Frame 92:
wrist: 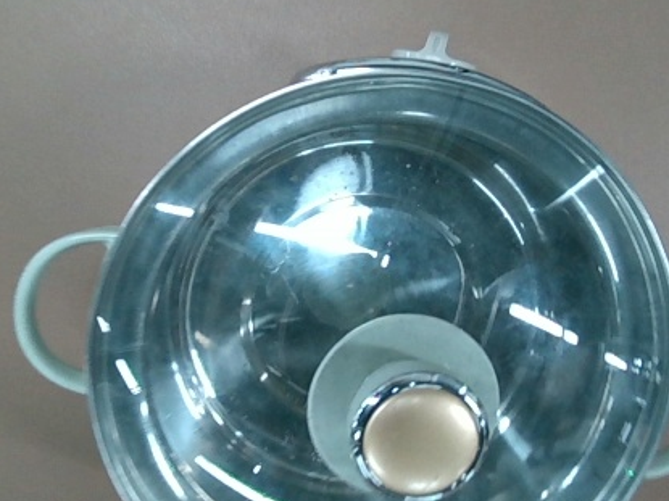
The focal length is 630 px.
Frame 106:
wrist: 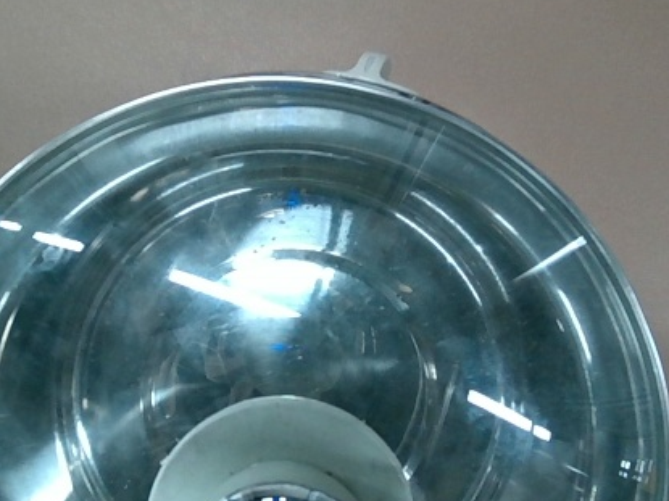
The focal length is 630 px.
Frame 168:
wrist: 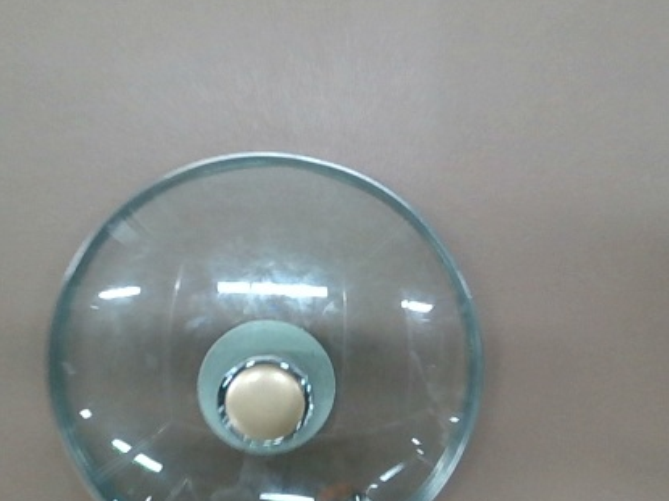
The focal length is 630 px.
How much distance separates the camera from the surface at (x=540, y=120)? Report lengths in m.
0.348
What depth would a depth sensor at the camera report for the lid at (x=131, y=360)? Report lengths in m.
0.340
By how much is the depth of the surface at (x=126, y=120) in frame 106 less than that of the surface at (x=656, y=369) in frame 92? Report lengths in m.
0.077
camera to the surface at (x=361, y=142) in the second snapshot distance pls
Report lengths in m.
0.181
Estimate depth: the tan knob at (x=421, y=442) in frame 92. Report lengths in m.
0.191
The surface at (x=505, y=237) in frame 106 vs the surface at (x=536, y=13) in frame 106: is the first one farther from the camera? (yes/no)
no
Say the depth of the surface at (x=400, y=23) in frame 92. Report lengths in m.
0.360
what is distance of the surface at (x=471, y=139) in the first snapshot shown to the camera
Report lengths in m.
0.240
